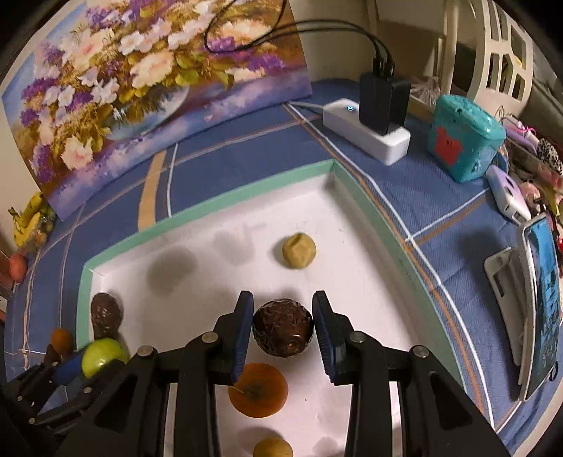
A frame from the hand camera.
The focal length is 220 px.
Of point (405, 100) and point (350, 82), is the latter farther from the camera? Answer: yes
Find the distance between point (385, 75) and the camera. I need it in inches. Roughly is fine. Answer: 6 in
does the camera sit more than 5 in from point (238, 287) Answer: yes
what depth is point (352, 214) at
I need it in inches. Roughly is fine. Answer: 7 in
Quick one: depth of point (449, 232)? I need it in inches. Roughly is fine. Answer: 6 in
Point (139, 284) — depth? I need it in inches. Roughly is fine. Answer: 7 in
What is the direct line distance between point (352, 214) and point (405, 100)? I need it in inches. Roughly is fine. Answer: 6 in
